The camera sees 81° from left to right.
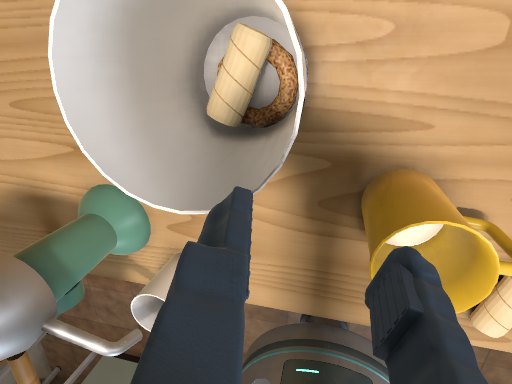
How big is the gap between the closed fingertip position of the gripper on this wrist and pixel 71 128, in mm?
171

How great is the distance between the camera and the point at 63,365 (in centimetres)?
246.4

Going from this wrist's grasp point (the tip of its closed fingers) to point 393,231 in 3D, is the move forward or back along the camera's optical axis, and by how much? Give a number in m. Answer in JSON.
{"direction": "forward", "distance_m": 0.133}

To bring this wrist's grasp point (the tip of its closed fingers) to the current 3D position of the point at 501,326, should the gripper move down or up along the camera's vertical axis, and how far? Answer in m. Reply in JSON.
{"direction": "down", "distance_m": 0.181}

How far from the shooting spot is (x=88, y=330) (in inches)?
86.20

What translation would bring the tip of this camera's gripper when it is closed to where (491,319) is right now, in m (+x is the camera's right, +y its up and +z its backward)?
(0.349, -0.172, -0.289)

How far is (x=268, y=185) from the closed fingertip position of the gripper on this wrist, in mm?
327

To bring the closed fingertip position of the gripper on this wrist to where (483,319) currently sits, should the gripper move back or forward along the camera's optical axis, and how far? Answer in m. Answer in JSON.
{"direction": "forward", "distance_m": 0.297}

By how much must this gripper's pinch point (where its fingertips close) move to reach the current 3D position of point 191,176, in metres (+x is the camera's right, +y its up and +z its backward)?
(-0.057, 0.028, -0.141)

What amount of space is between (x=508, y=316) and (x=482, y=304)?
0.03 m

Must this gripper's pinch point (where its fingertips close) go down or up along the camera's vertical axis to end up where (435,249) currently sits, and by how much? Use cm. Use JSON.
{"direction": "down", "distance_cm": 5.9}

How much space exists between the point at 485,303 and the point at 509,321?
3.4 cm

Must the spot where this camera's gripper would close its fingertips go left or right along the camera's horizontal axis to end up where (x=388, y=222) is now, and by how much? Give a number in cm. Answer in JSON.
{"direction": "right", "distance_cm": 14.1}

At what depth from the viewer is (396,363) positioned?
108mm

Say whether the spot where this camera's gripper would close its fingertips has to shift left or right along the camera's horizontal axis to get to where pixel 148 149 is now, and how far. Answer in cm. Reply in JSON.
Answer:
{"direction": "left", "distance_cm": 9.9}

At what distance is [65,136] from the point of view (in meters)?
0.53

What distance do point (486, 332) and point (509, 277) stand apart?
93 millimetres

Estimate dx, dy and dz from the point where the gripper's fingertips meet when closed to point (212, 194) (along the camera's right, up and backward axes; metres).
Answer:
(-0.032, 0.011, -0.107)

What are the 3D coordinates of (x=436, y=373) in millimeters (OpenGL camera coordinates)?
(52, -52, -86)

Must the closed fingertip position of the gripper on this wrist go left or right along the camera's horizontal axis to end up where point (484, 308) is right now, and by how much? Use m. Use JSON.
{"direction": "right", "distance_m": 0.344}
